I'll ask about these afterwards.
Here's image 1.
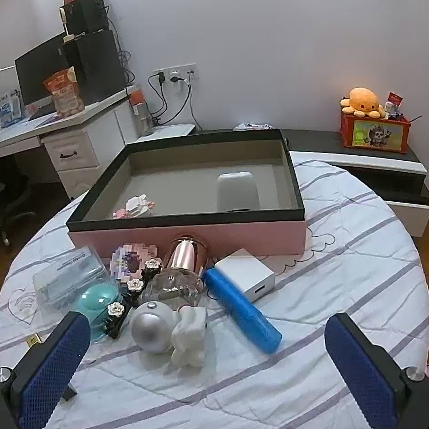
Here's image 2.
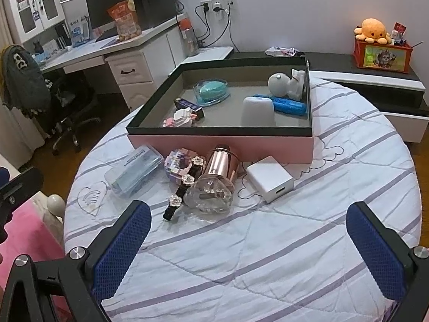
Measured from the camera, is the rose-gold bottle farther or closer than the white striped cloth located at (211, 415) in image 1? farther
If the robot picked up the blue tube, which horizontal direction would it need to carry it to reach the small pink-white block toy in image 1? left
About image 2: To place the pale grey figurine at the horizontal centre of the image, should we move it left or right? left
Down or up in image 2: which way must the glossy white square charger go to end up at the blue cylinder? up
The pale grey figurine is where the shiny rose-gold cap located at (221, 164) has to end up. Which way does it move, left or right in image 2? right
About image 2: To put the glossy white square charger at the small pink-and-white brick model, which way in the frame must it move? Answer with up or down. up
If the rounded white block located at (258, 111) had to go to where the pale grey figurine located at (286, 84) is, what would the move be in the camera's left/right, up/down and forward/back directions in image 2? right: 5.3 centimeters, up: 5.8 centimeters and forward: 7.6 centimeters
